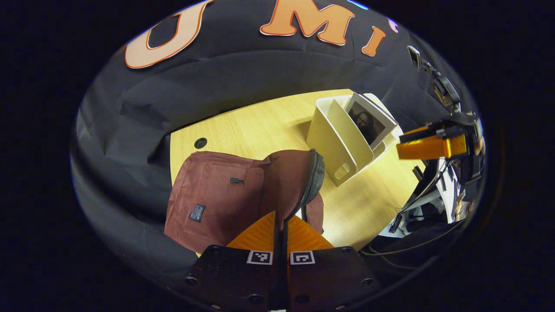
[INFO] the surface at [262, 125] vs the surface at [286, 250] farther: surface at [262, 125]
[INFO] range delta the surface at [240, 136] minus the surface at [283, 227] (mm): 149
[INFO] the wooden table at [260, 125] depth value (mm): 263
